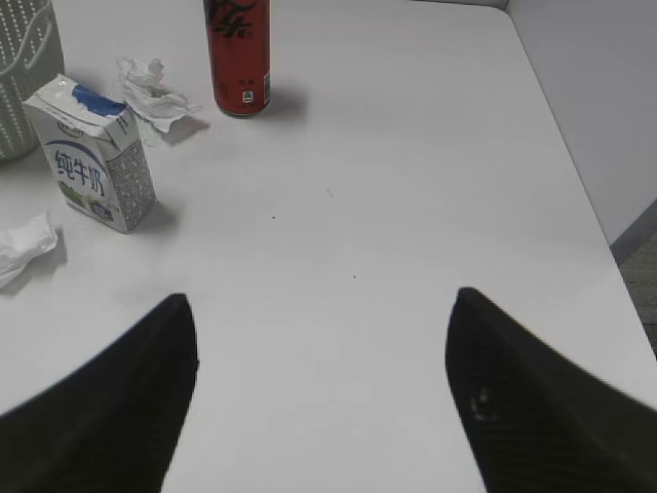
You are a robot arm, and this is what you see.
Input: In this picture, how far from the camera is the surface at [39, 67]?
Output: 40.8 cm.
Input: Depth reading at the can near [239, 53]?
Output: 43.9 cm.
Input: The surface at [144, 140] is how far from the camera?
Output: 46.4 cm.
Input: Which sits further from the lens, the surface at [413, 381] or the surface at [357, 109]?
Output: The surface at [357, 109].
